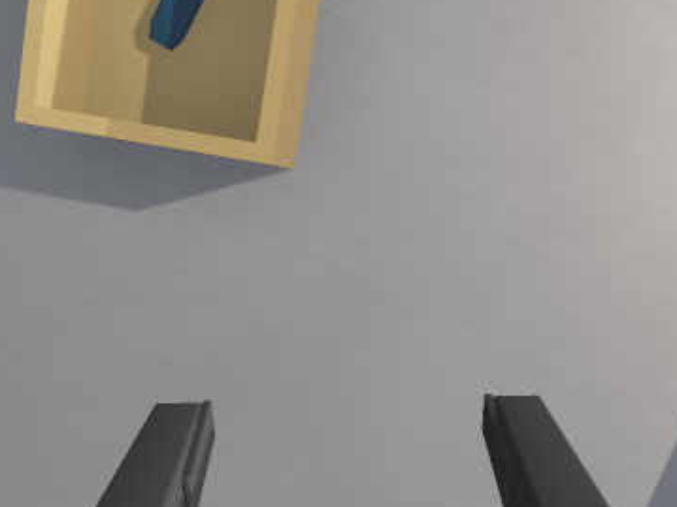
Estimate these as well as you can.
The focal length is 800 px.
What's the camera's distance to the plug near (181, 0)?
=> 31.8 centimetres
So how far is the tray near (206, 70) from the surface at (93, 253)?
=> 9.0 centimetres
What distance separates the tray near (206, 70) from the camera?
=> 32.6 centimetres
